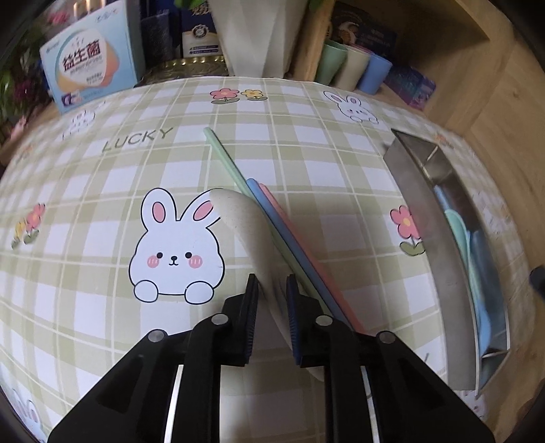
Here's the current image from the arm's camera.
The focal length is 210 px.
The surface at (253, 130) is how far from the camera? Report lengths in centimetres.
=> 20.9 cm
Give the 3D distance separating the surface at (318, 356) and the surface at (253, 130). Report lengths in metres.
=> 0.212 m
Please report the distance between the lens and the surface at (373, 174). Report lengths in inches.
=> 7.9 in
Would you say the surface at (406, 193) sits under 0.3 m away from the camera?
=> yep
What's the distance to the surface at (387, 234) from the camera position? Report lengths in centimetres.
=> 16.4 cm
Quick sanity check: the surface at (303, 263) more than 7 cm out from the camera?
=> yep
